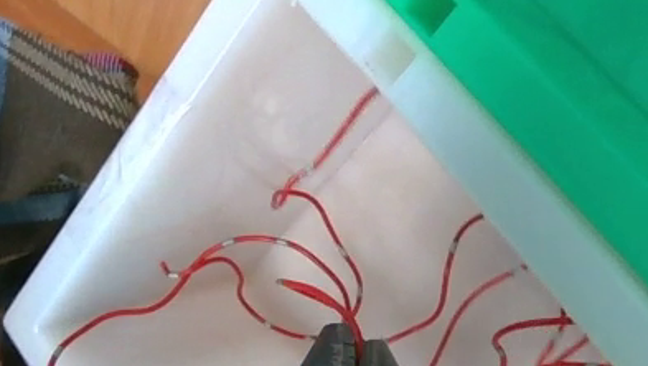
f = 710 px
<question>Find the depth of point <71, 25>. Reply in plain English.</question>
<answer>Maybe 26.1cm.</answer>
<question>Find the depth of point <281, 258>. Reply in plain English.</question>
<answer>Maybe 21.9cm.</answer>
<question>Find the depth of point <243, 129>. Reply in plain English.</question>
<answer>Maybe 15.4cm.</answer>
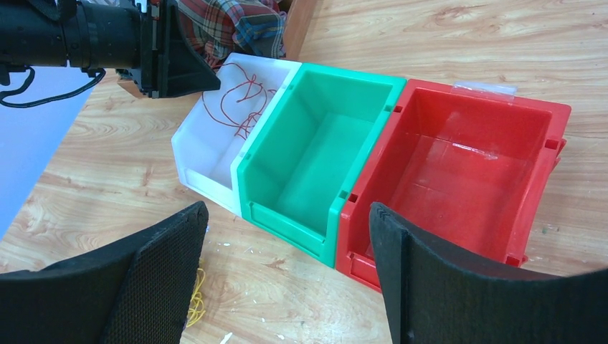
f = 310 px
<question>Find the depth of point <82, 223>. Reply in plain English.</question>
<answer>Maybe 50.6cm.</answer>
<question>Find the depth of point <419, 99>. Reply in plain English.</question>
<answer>Maybe 28.0cm.</answer>
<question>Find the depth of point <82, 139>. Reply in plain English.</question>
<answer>Maybe 62.9cm.</answer>
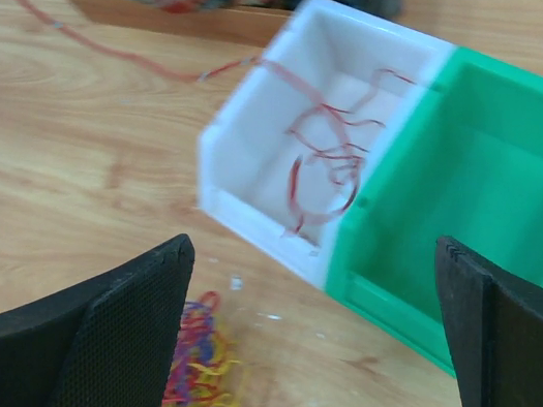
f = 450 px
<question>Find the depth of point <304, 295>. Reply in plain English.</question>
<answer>Maybe 33.5cm.</answer>
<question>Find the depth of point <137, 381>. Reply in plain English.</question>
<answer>Maybe 11.3cm.</answer>
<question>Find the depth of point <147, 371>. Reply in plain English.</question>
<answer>Maybe 11.9cm.</answer>
